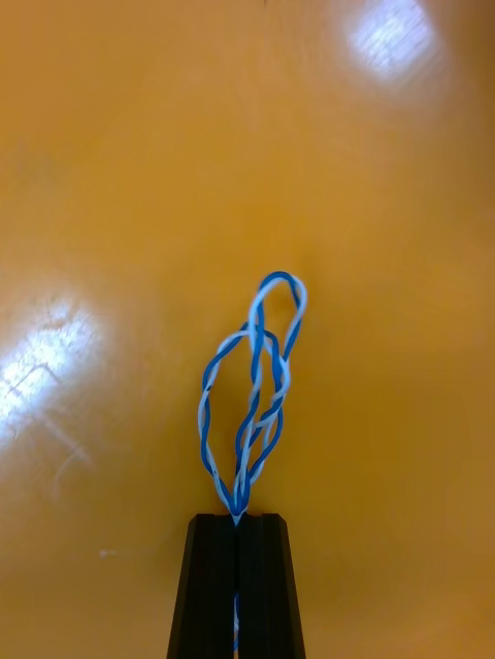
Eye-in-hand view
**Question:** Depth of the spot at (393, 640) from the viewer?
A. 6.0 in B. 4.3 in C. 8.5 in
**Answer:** B

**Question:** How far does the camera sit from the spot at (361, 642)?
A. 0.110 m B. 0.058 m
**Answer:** A

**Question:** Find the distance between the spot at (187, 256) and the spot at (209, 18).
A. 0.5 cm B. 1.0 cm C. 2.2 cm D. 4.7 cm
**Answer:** D

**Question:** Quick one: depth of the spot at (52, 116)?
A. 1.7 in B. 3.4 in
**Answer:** B

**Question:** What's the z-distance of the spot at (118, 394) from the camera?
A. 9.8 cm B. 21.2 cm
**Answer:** A

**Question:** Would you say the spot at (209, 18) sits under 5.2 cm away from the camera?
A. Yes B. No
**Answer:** B

